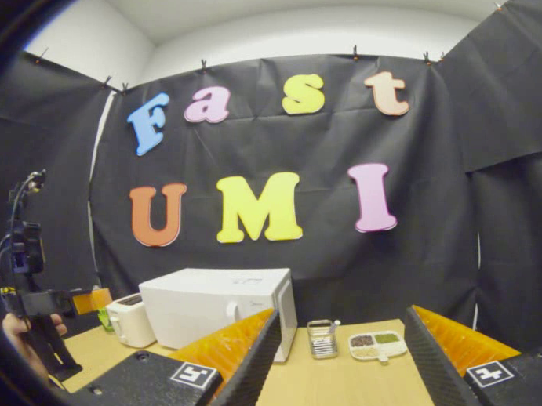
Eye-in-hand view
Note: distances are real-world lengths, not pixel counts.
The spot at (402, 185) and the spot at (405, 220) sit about 162 millimeters from each other.
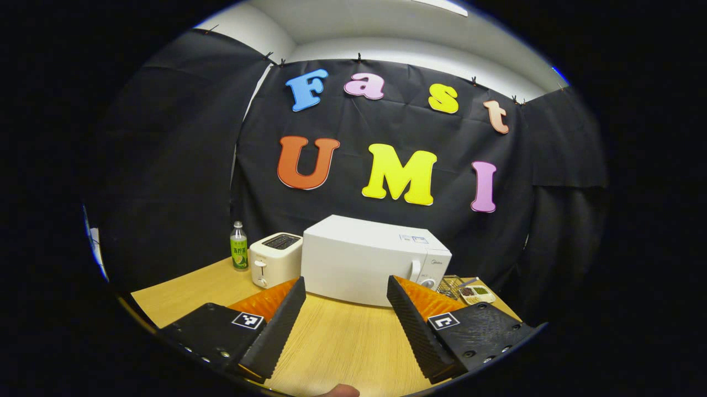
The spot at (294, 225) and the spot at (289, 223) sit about 29 millimeters from each other.
